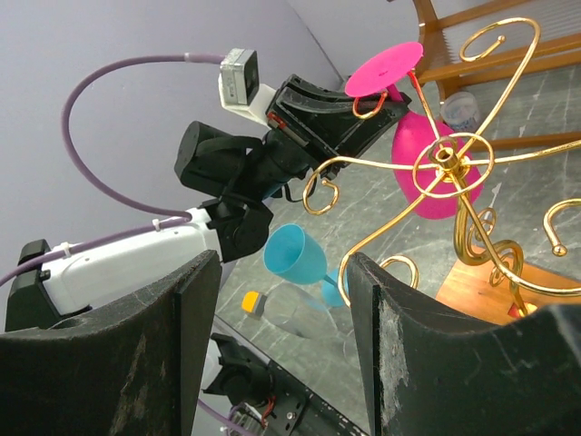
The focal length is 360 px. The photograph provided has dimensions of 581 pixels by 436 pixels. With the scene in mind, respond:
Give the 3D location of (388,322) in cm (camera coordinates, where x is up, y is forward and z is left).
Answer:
(-2.6, 8.7, -2.2)

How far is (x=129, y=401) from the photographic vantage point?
0.07 meters

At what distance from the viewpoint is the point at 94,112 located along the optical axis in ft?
2.10

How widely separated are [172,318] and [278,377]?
0.59m

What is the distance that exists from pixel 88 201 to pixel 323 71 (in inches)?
26.41

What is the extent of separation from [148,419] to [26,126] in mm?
679

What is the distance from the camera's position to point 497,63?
0.49 meters

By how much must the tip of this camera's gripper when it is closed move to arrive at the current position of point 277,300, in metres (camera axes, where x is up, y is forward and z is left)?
(-0.087, 0.289, 0.021)

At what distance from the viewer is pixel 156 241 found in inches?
14.80

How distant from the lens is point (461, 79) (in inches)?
27.57

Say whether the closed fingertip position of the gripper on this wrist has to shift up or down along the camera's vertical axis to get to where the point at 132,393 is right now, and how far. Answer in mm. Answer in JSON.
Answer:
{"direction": "down", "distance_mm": 18}

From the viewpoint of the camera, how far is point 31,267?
1.124 feet

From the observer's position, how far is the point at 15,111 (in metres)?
0.57

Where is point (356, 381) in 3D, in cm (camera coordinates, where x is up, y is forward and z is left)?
(-25.5, 54.4, -9.0)

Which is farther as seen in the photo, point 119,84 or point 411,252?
point 119,84

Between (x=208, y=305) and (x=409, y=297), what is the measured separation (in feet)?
0.24

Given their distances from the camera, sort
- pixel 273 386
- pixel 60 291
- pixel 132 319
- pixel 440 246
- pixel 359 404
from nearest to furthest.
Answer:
pixel 132 319 → pixel 60 291 → pixel 359 404 → pixel 440 246 → pixel 273 386

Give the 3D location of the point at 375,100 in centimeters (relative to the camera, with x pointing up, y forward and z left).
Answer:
(10.6, 32.7, -7.2)

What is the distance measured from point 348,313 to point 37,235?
1.830ft

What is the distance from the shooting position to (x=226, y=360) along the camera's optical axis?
52.6 cm

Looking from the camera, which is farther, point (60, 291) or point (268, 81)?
point (268, 81)

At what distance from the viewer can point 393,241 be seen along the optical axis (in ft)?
2.08

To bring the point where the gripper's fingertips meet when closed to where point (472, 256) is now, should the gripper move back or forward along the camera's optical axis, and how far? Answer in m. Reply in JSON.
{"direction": "forward", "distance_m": 0.157}

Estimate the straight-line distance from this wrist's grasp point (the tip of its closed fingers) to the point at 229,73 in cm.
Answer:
22.2

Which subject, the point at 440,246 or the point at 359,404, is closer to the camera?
the point at 359,404

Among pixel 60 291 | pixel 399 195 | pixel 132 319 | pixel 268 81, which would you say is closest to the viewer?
pixel 132 319

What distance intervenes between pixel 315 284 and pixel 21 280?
18.45 inches
